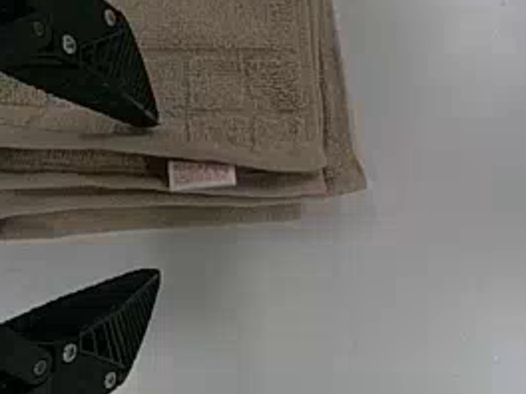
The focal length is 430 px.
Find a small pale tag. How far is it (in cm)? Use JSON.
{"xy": [192, 176], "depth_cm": 18.7}
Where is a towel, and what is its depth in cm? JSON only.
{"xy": [64, 172], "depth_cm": 17.6}
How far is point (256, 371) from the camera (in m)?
0.198
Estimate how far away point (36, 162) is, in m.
0.176
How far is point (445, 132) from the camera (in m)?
0.241
